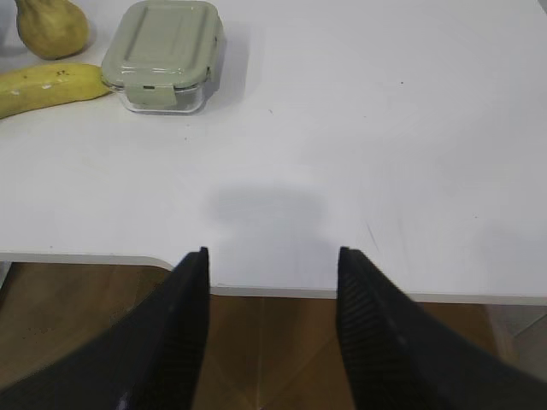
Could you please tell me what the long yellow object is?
A banana
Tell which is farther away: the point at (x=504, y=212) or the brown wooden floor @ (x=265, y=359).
The brown wooden floor @ (x=265, y=359).
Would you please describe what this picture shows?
A white table holds a clear container with a pale green lid, a banana and a yellowish pear-shaped object, with a brown surface below and two dark gripper fingers in front.
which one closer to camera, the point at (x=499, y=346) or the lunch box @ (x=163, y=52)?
The lunch box @ (x=163, y=52).
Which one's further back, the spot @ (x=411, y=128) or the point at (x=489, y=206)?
The spot @ (x=411, y=128).
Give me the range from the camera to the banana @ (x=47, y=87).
~42.6cm.
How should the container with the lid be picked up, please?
Grip it firmly by its sides and keep it level, without pulling on the lid.
